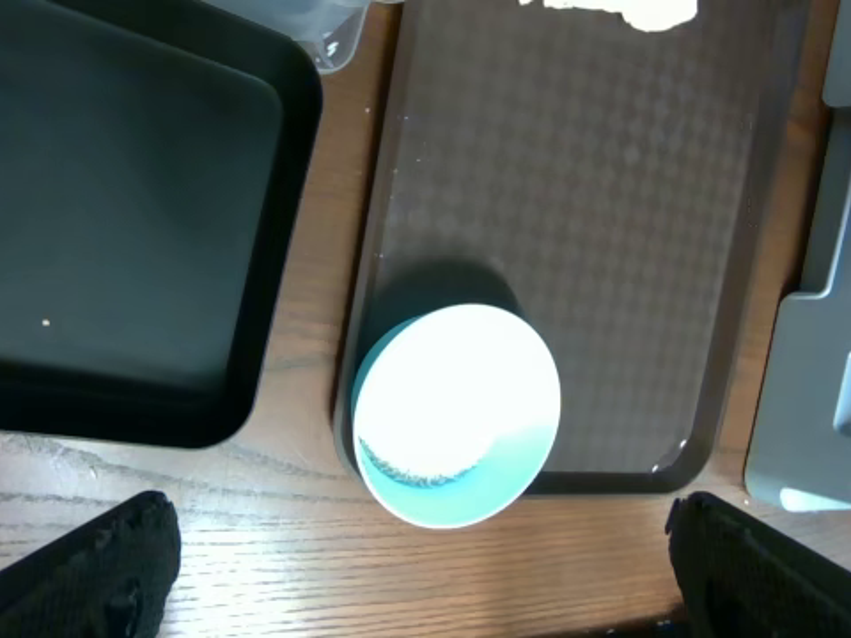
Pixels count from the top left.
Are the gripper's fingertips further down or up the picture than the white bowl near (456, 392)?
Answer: down
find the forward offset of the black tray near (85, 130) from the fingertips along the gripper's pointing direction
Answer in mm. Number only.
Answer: 194
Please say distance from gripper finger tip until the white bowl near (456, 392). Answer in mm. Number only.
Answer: 240
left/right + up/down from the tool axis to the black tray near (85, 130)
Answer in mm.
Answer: left 149, up 36
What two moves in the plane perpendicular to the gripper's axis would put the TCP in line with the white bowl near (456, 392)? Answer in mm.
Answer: right 20, down 113
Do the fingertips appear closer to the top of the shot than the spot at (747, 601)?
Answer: yes
